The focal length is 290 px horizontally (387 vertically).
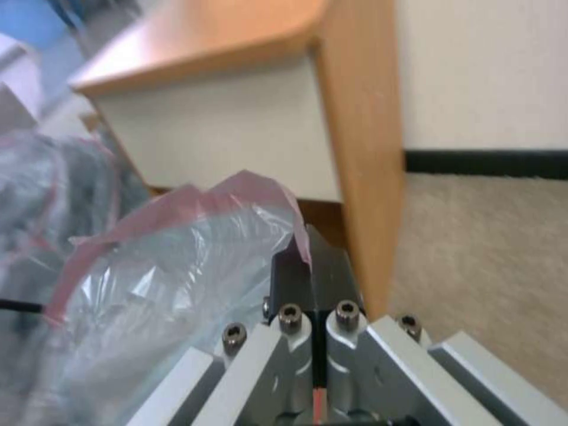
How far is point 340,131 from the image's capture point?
29.7 cm

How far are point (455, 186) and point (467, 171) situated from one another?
4.8 cm

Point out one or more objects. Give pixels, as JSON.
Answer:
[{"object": "garbage bag", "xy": [177, 260]}]

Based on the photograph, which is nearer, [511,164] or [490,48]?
[490,48]

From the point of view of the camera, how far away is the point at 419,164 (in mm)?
725

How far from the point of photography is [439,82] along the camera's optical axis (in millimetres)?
606

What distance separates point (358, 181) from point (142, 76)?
0.28 meters

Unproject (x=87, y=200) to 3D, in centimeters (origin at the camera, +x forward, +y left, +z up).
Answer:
(84.7, 58.7, 3.0)

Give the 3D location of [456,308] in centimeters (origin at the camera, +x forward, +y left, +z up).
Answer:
(53.0, -31.6, -13.1)

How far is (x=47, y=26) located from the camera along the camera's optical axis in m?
3.86

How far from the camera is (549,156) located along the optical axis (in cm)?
61.0

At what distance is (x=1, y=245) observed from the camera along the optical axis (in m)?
0.82

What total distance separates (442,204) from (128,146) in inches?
25.54

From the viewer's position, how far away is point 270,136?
0.35 meters

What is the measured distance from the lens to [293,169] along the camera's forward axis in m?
0.37

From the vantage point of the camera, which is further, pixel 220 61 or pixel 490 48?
pixel 490 48

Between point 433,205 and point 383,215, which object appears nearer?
point 383,215

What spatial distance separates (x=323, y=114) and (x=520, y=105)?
1.732ft
